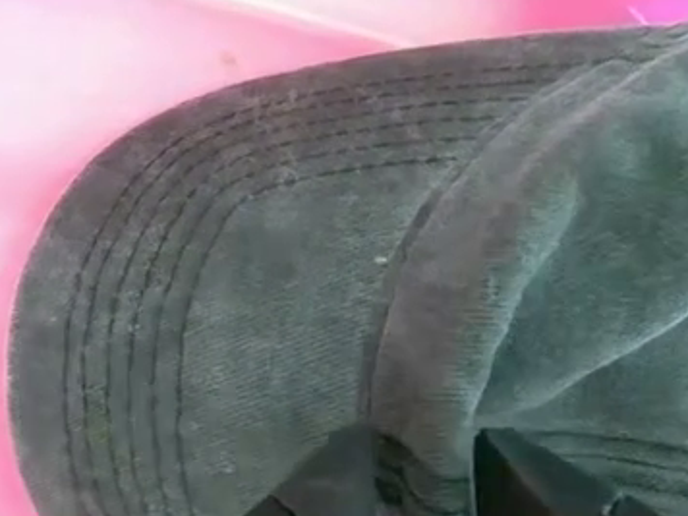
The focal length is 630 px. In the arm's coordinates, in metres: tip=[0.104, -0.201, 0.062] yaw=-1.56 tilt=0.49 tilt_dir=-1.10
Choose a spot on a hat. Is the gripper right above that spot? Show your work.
Hat: at (319, 290)
Spot straight below the gripper: (419, 440)
Offset right in the image ≈ -0.012 m
Offset up in the image ≈ 0.025 m
Image right, in the arm's axes = (cos(yaw), sin(yaw)) = (cos(-1.56), sin(-1.56)) = (0.011, -1.000)
Image up, in the arm's axes = (-sin(yaw), cos(yaw)) = (1.000, 0.011)
Move = offset right × image right + offset up × image up = -0.012 × (0.011, -1.000) + 0.025 × (1.000, 0.011) = (0.025, 0.012) m
Target = tip + move = (0.104, -0.201) + (0.025, 0.012) = (0.129, -0.189) m
Length of the move = √(0.025² + 0.012²) = 0.028 m
Lined up (within 0.02 m)? 0.028 ≥ 0.02, so no
